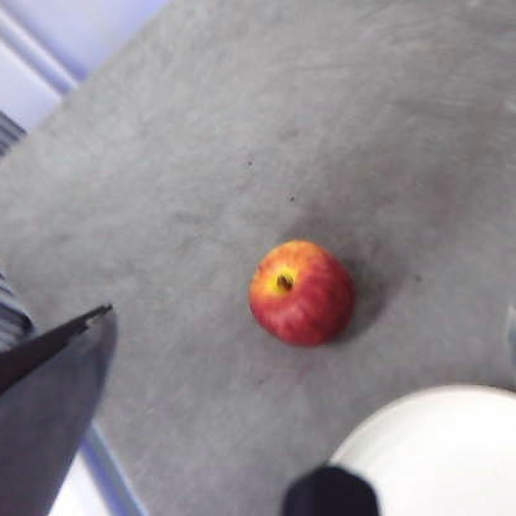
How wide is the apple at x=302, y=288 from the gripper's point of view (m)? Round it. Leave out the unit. 0.07
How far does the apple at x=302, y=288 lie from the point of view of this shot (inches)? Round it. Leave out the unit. 15
